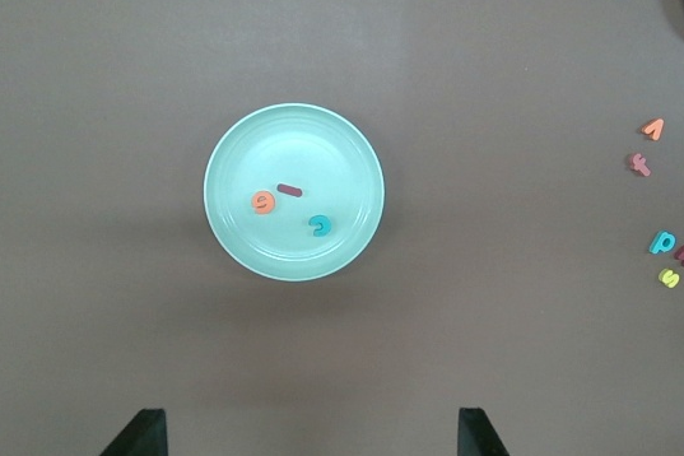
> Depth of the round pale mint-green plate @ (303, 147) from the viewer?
It's 551 millimeters away.
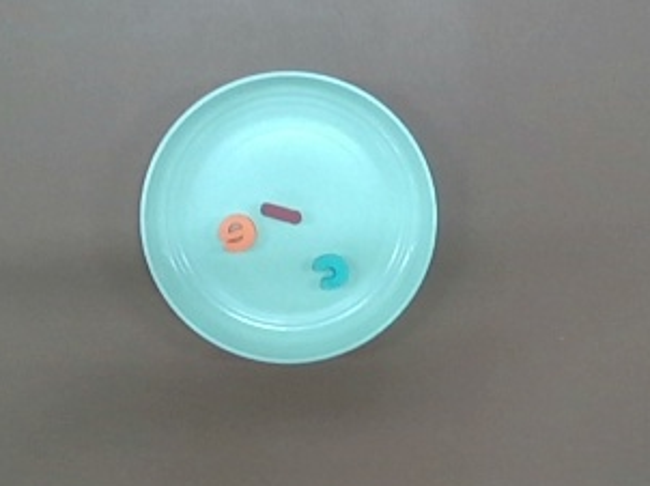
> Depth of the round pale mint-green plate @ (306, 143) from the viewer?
It's 568 millimeters away.
